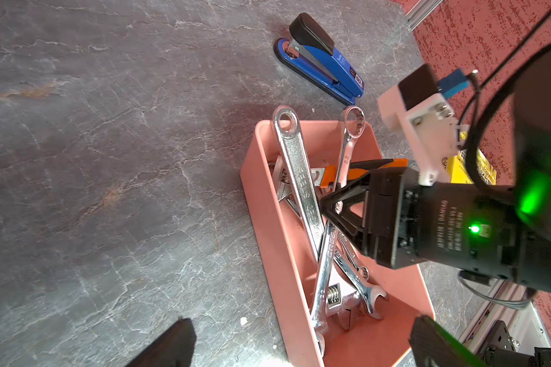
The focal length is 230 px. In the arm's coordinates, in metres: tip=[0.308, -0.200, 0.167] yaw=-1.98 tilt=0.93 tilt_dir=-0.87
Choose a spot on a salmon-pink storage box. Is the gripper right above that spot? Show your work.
Salmon-pink storage box: pixel (365, 350)
Where the gripper would land: (221, 302)
Gap right in the image ≈ 0.140 m
Gap up in the image ≈ -0.045 m
Image right, in the arm's axes = (cos(yaw), sin(yaw)) = (cos(-1.98), sin(-1.98)) = (-0.398, -0.917)
Image up, in the arm's axes = (-sin(yaw), cos(yaw)) = (0.917, -0.398)
Move = gap right × image right + gap up × image up = 0.140 × (-0.398, -0.917) + (-0.045) × (0.917, -0.398) = (-0.097, -0.110) m
Target = tip + move = (0.308, -0.200) + (-0.097, -0.110) = (0.211, -0.310) m
Length of the move = √((-0.097)² + (-0.110)²) = 0.147 m
Lined up (within 0.02 m)? 0.147 ≥ 0.02, so no
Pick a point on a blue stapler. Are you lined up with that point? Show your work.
Blue stapler: pixel (309, 53)
Where the gripper would land: (221, 302)
Gap right in the image ≈ 0.081 m
Gap up in the image ≈ 0.318 m
Image right, in the arm's axes = (cos(yaw), sin(yaw)) = (cos(-1.98), sin(-1.98)) = (-0.398, -0.917)
Image up, in the arm's axes = (-sin(yaw), cos(yaw)) = (0.917, -0.398)
Move = gap right × image right + gap up × image up = 0.081 × (-0.398, -0.917) + 0.318 × (0.917, -0.398) = (0.259, -0.201) m
Target = tip + move = (0.308, -0.200) + (0.259, -0.201) = (0.567, -0.401) m
Length of the move = √(0.259² + (-0.201)²) = 0.328 m
Lined up (within 0.02 m)? 0.328 ≥ 0.02, so no
